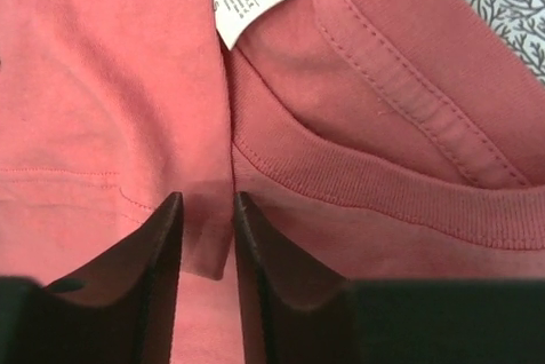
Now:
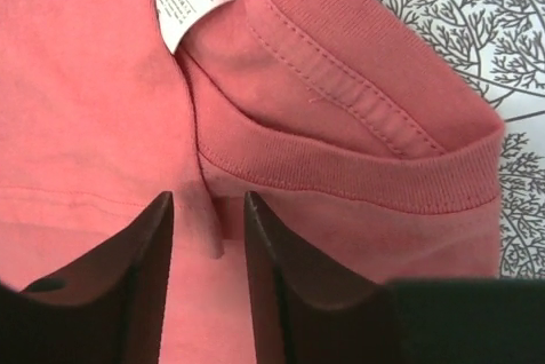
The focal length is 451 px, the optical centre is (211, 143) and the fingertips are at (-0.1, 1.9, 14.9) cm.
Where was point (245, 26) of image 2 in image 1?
[313, 25]
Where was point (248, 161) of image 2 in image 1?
[299, 172]
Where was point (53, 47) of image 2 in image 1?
[86, 21]
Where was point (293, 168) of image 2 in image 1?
[348, 184]
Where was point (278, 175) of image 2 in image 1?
[330, 190]
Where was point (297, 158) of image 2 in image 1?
[355, 174]
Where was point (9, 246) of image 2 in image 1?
[28, 236]
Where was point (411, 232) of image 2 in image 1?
[479, 266]
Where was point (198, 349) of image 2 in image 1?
[223, 357]
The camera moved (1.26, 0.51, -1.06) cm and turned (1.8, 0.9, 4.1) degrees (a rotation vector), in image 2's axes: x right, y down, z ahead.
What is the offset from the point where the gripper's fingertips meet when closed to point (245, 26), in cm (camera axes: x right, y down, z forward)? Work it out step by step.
Same point in image 1: (313, 25)
Lens distortion: small
Corrected for the turn = (313, 25) rotated by (-1.8, -0.9, -4.1) degrees = (297, 34)
Shift in x = 297 - 245 = 52 px
Pixels from centre = 297 - 211 = 86 px
Depth = (focal length * move right - pixels from centre * move ahead) / shift = (451 * 1.26 - 86 * (-1.06)) / 52 = (568.26 - (-91.16)) / 52 = 659.42 / 52 = 12.7 cm
Right of the camera = (x - centre x) * depth / focal length = (245 - 211) * 12.7 / 451 = 1.0 cm
Down from the camera = (y - centre y) * depth / focal length = (26 - 143) * 12.7 / 451 = -3.3 cm
From the fingertips = (right, down, depth) - fingertips = (1.0, -3.3, 12.7) - (-0.1, 1.9, 14.9) = (1.1, -5.2, -2.2) cm
Between the fingers? no
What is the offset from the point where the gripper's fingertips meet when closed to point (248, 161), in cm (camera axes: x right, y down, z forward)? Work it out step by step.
Same point in image 1: (299, 172)
Lens distortion: small
Corrected for the turn = (299, 172) rotated by (-1.8, -0.9, -4.1) degrees = (294, 180)
Shift in x = 294 - 248 = 46 px
Pixels from centre = 294 - 211 = 83 px
Depth = (focal length * move right - pixels from centre * move ahead) / shift = (451 * 1.26 - 83 * (-1.06)) / 46 = (568.26 - (-87.98)) / 46 = 656.24 / 46 = 14.3 cm
Right of the camera = (x - centre x) * depth / focal length = (248 - 211) * 14.3 / 451 = 1.2 cm
Down from the camera = (y - centre y) * depth / focal length = (161 - 143) * 14.3 / 451 = 0.6 cm
From the fingertips = (right, down, depth) - fingertips = (1.2, 0.6, 14.3) - (-0.1, 1.9, 14.9) = (1.3, -1.3, -0.6) cm
Between the fingers? maybe
